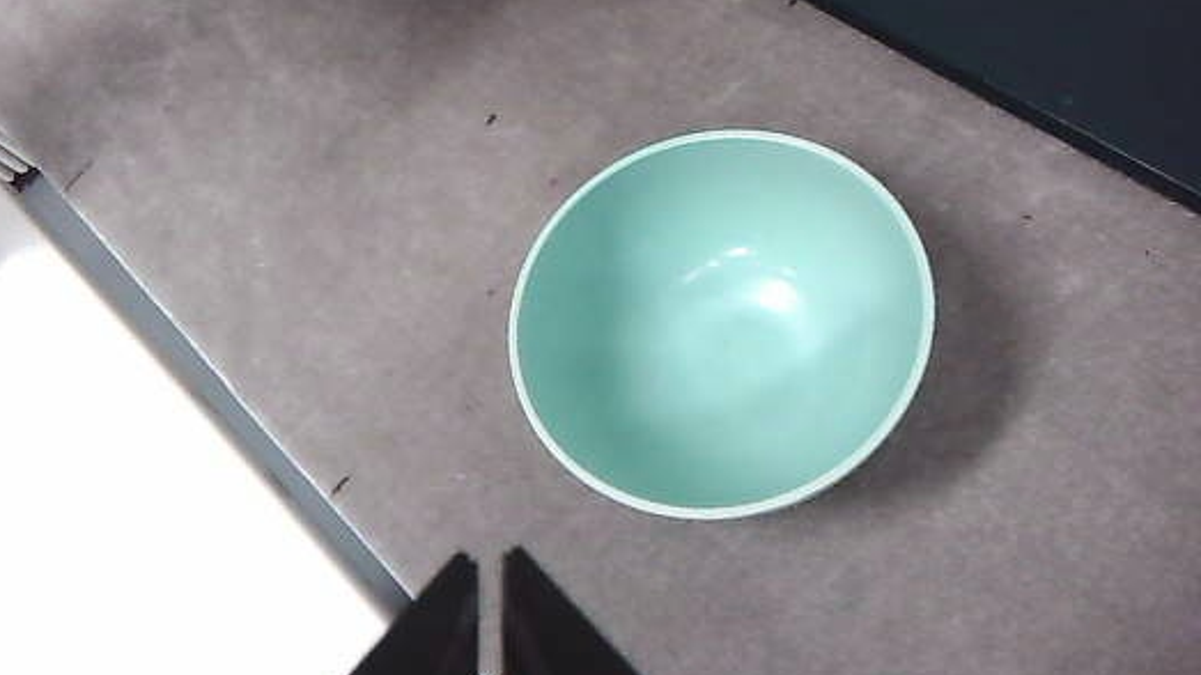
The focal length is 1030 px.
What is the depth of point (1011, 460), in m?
0.30
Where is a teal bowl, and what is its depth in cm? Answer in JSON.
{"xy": [724, 327], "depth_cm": 34.7}
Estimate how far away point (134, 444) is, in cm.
42.2
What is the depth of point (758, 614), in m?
0.31
